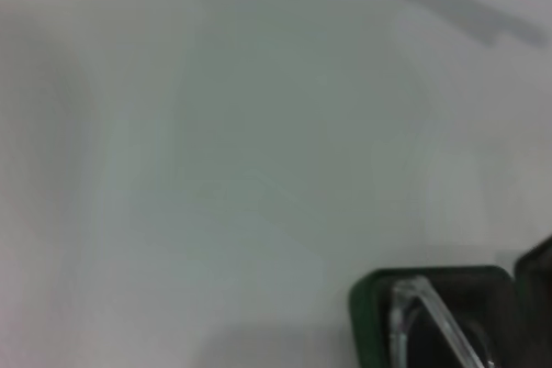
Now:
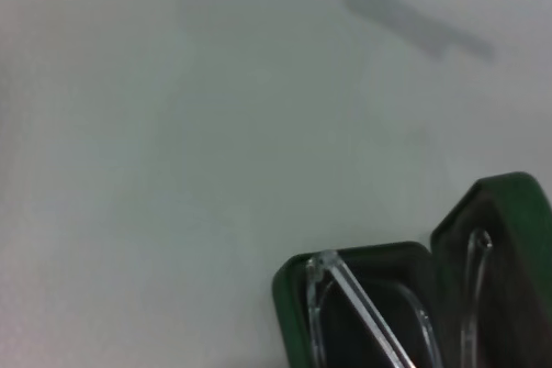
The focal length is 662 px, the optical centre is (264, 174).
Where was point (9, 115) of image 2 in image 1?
[93, 126]
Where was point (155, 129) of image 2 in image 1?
[234, 140]
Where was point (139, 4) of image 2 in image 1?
[216, 9]
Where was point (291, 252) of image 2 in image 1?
[368, 269]
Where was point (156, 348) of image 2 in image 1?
[239, 367]
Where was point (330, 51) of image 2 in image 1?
[405, 57]
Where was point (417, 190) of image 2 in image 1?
[492, 205]
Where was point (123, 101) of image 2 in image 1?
[202, 111]
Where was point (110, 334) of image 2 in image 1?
[195, 352]
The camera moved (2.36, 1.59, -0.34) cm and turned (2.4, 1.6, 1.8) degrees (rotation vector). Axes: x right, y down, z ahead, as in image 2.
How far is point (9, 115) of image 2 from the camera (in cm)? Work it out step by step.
Same point in image 1: (93, 126)
Lens distortion: small
With the camera's turn undone = (93, 126) rotated by (-2.4, -1.6, -1.8) degrees = (72, 159)
Parallax in x = 72 - 9 = 63 px
Pixels from centre = 72 - 264 = -192 px
Depth = (focal length * move right - pixels from centre * move ahead) / parallax = (662 * 2.36 - (-192) * (-0.34)) / 63 = (1562.32 - 65.28) / 63 = 1497.04 / 63 = 23.8 cm
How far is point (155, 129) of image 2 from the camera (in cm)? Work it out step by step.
Same point in image 1: (234, 140)
Lens distortion: small
With the camera's turn undone = (234, 140) rotated by (-2.4, -1.6, -1.8) degrees = (215, 169)
Parallax in x = 215 - 155 = 60 px
Pixels from centre = 215 - 264 = -49 px
Depth = (focal length * move right - pixels from centre * move ahead) / parallax = (662 * 2.36 - (-49) * (-0.34)) / 60 = (1562.32 - 16.66) / 60 = 1545.66 / 60 = 25.8 cm
